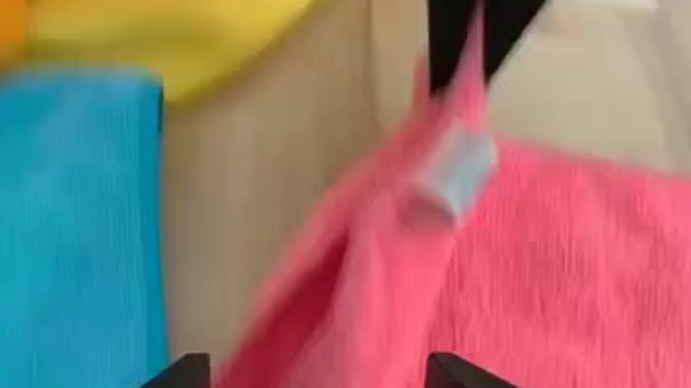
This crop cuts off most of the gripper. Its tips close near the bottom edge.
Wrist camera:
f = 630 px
Question: Tell me whether the small pink microfiber towel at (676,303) sits left of the fingers.
(a) No (b) Yes
Answer: (a)

Question: How much farther forward along the gripper's axis is the small pink microfiber towel than the fingertips?
(a) 5.5 cm (b) 8.5 cm (c) 3.5 cm (d) 13.3 cm
Answer: (b)

